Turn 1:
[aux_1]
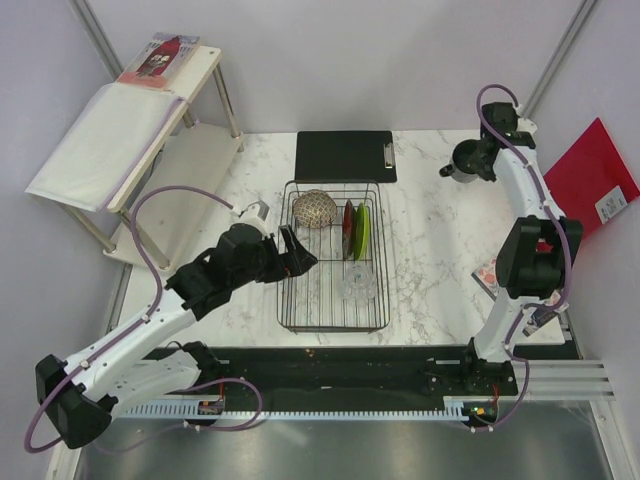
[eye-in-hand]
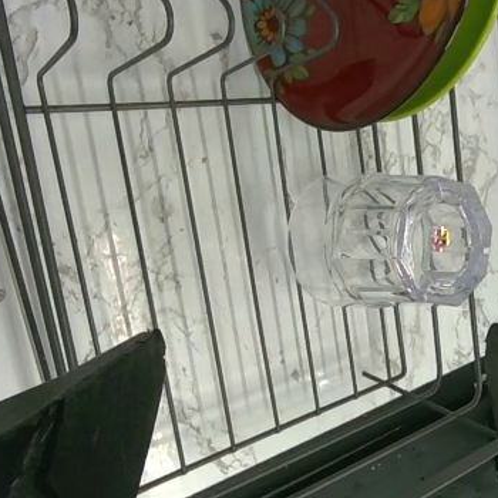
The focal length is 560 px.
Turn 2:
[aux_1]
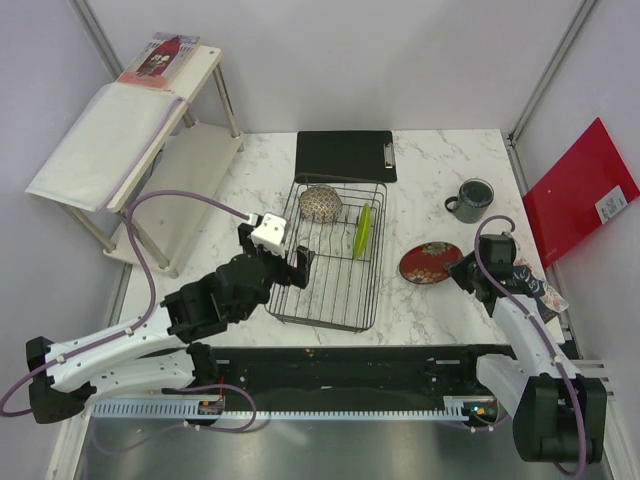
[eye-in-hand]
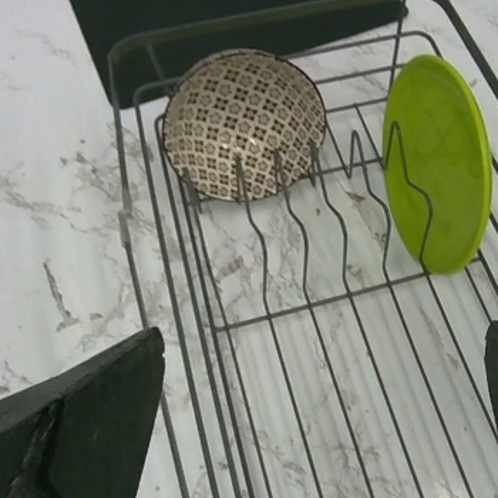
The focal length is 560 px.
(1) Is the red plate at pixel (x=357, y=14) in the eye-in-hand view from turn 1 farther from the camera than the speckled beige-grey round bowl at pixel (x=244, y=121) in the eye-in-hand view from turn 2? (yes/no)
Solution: no
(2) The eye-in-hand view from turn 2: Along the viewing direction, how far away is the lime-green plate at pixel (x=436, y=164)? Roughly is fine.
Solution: approx. 0.38 m
